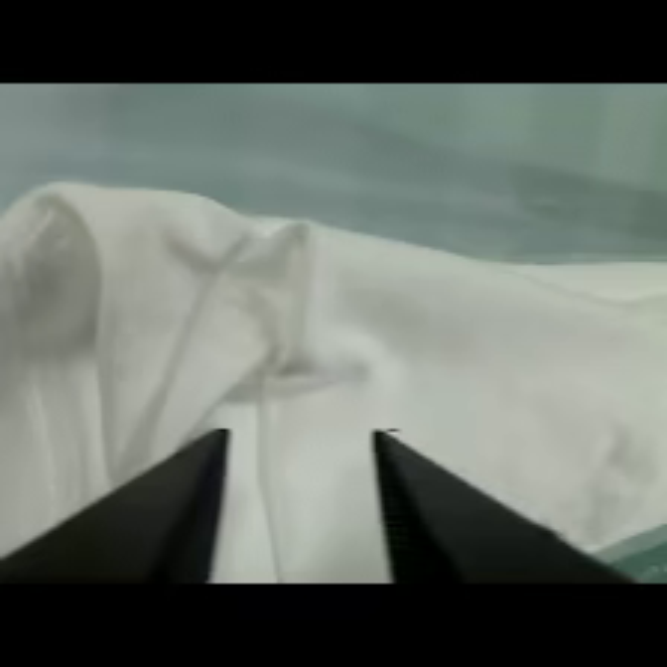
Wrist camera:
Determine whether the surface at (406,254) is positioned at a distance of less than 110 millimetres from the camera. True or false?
False
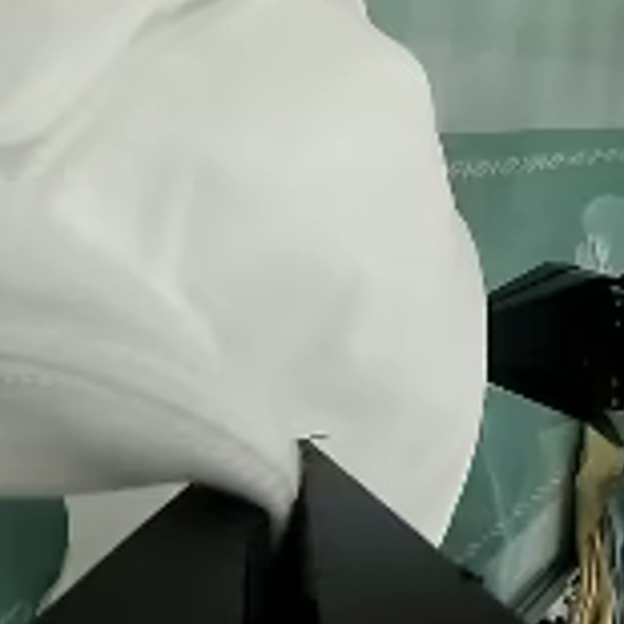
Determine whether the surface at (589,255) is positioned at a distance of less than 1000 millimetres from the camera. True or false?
True
